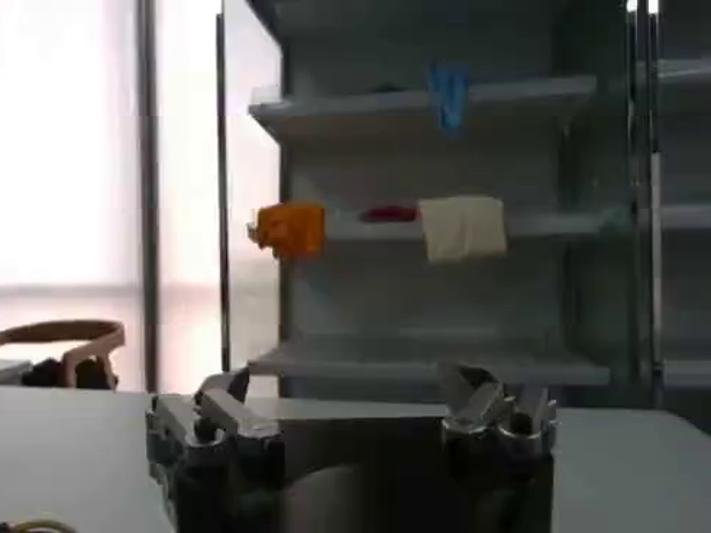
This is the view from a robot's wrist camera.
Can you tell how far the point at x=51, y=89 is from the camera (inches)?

83.1 inches.

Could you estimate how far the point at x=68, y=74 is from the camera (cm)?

209.2 centimetres.

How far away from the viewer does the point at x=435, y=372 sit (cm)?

120.2 centimetres.

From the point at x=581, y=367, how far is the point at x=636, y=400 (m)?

0.165 metres.

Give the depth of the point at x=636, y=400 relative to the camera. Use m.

1.042 metres.

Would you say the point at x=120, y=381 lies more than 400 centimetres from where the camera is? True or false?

False.

